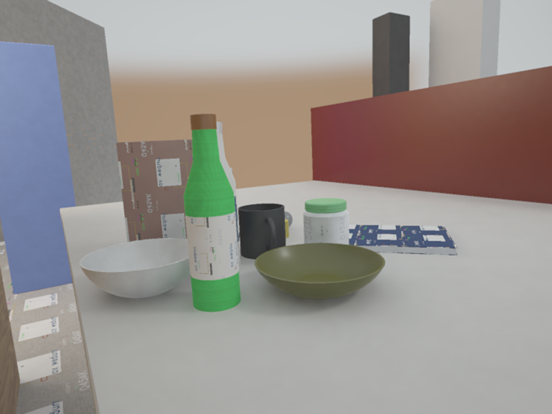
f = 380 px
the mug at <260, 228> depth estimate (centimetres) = 63.6
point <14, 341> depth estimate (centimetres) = 165.9
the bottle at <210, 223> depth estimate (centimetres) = 43.2
